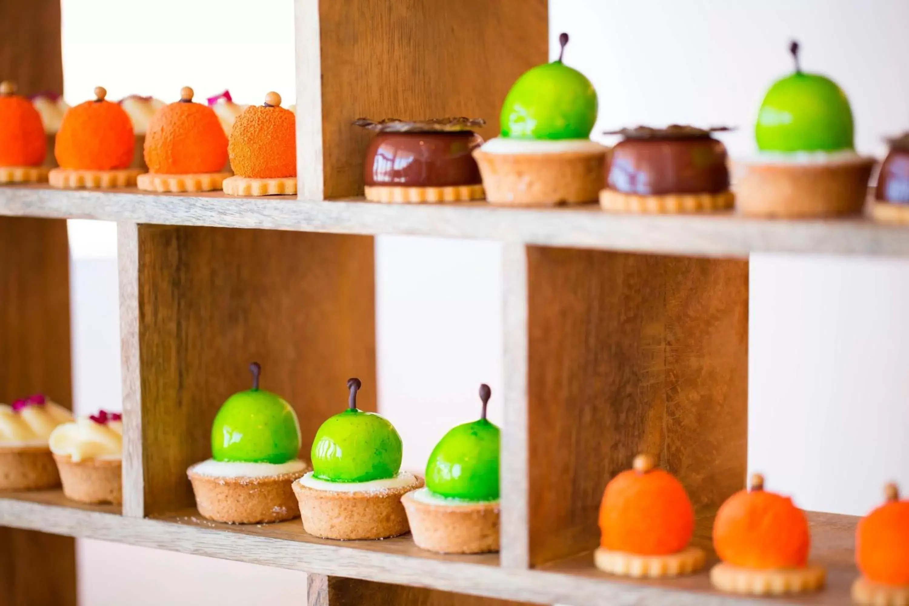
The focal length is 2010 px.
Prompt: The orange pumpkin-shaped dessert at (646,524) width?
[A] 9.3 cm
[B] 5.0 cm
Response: [B]

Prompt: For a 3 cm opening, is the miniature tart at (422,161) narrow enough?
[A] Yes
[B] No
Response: [B]

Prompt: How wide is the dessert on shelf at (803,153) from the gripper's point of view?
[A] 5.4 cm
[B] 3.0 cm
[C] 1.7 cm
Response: [A]

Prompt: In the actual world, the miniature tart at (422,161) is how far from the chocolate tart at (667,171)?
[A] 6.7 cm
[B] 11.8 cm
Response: [B]

